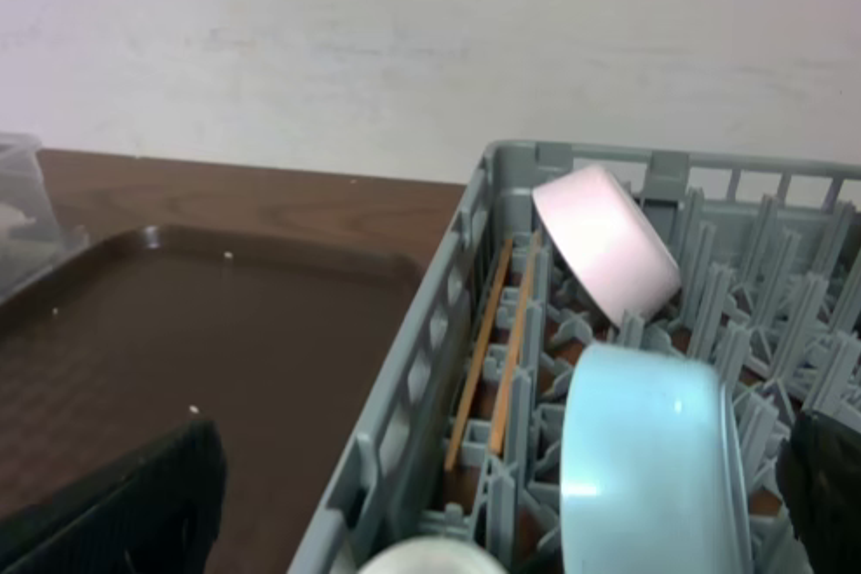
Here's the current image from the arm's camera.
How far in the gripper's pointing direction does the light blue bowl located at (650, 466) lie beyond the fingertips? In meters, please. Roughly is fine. around 0.06 m
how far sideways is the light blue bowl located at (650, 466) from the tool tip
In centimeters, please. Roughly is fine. right 5 cm
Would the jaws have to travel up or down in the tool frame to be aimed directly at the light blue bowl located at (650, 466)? down
